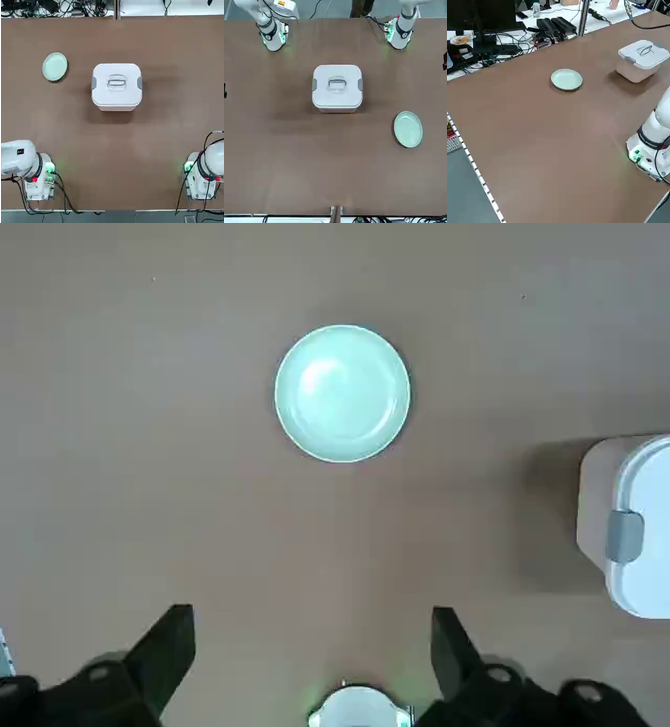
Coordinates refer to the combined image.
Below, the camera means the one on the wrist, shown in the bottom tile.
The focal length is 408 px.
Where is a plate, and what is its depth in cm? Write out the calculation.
Location: (342, 394)
Edges: (342, 325), (342, 461)
Size in the image = 461 - 325 = 136 px
True size: about 19.9 cm
Depth = focal length * true size / size in the image = 408 * 19.9 / 136 = 59.7 cm
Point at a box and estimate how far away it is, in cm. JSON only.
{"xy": [629, 528], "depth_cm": 48.6}
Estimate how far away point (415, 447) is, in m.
0.637
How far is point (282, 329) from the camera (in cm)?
60.8
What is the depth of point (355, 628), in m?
0.716
